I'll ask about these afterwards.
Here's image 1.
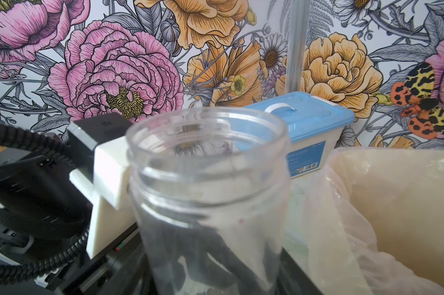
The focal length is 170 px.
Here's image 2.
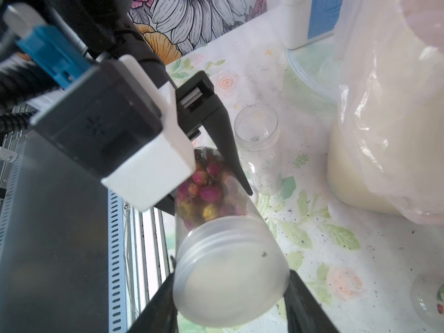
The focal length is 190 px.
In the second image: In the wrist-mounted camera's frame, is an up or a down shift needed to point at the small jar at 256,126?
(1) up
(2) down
(1)
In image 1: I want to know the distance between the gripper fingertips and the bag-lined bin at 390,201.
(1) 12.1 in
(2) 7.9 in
(1)
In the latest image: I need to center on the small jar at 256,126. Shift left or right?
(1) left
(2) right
(2)
